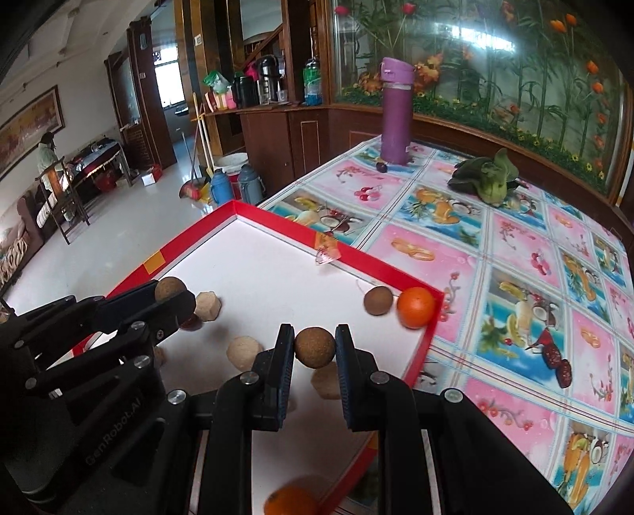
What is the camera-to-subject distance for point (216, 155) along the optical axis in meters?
1.849

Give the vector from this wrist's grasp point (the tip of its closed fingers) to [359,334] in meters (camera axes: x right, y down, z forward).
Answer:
(0.035, 0.017, 0.062)

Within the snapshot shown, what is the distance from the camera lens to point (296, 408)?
5.87 inches

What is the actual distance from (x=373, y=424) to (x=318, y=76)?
1.524 meters

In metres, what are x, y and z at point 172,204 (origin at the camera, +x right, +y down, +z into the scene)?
(-1.336, -0.597, 1.975)

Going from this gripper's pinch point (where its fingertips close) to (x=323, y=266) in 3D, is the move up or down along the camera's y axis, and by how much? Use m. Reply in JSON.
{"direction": "up", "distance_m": 0.038}

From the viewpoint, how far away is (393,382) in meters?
0.074

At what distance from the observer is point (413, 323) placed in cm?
18.0

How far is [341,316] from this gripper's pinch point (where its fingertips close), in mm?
78

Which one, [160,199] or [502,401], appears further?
[160,199]

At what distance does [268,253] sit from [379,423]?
214 mm

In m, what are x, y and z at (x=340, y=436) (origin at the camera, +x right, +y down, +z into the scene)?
(0.018, 0.113, 0.134)

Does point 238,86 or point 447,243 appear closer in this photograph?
point 447,243

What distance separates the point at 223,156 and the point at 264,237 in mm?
1948

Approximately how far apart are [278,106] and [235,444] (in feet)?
5.222

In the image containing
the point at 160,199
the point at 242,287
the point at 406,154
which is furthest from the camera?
the point at 160,199

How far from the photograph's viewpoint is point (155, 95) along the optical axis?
85.13 inches

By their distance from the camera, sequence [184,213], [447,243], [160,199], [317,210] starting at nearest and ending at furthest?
[447,243], [317,210], [184,213], [160,199]

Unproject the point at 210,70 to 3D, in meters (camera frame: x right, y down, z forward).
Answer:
(-0.802, -1.527, 1.300)

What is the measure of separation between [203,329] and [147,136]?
12.359 feet

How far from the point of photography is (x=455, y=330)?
19.0 centimetres

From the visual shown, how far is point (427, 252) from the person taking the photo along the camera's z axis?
0.862ft

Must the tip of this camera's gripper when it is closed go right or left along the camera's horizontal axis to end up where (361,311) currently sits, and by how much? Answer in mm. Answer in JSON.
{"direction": "right", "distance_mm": 40}

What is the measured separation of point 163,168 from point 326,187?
139.53 inches

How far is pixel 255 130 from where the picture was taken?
139.8 cm

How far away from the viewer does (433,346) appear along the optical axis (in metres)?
0.182

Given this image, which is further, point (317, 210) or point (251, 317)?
point (317, 210)
